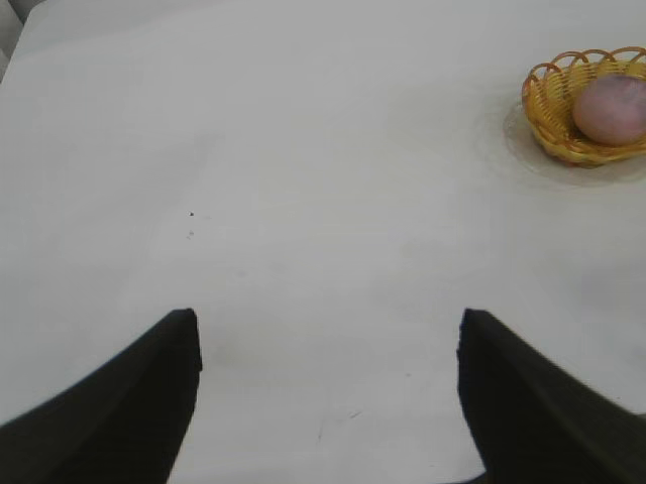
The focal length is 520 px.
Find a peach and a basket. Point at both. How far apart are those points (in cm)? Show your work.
Peach: pixel (612, 108), depth ≈ 42.9 cm
Basket: pixel (550, 121), depth ≈ 46.4 cm
Gap across the image ≈ 3.5 cm
Depth gap = 46.4 - 42.9 = 3.5 cm
Total distance = √(gap across the image² + depth gap²) = √(3.5² + 3.5²) = 4.9 cm
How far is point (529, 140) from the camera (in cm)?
47.7
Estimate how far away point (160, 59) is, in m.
0.57
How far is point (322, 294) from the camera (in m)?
0.39
